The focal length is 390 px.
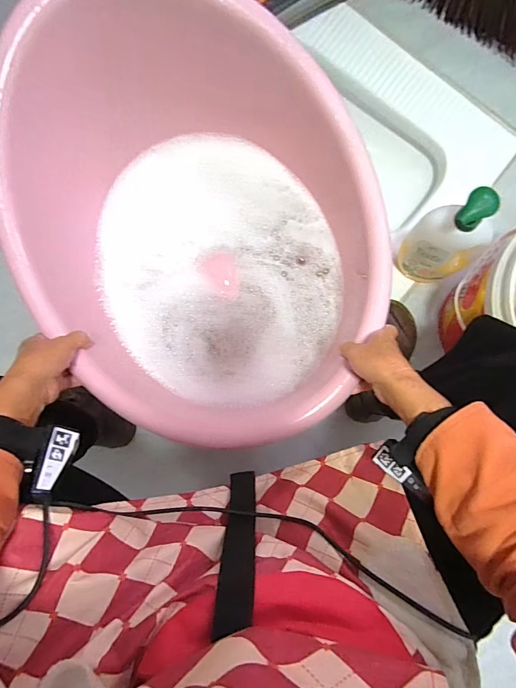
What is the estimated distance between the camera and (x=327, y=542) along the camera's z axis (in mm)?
386

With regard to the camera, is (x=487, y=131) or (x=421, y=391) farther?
(x=487, y=131)

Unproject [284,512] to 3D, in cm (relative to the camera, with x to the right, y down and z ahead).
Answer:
(3.2, 19.9, 43.5)

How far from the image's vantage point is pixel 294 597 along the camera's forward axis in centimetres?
30.5

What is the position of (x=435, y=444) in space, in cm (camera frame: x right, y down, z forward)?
(15.3, 8.7, 31.8)

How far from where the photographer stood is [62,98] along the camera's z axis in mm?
492

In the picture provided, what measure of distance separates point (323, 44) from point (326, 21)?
1.87 inches

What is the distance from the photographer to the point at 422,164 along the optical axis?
2.804ft

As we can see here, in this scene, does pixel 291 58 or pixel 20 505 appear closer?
pixel 20 505

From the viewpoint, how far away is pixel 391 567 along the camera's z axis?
0.345m

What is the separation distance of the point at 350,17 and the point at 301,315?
2.209 ft

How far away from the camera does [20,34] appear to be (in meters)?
0.445

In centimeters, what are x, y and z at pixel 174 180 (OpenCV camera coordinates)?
(-13.1, -25.7, 66.0)

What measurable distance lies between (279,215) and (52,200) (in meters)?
0.319

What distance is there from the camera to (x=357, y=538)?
374 mm

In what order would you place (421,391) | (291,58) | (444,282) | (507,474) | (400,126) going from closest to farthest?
(507,474), (421,391), (291,58), (444,282), (400,126)

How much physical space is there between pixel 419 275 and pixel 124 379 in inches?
22.08

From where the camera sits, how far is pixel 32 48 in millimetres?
451

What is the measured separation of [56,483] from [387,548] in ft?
1.068

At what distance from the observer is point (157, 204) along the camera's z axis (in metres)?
0.657

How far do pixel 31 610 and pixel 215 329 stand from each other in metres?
0.422

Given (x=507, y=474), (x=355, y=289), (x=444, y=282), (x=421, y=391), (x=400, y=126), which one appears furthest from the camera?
(x=400, y=126)

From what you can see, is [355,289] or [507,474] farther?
[355,289]
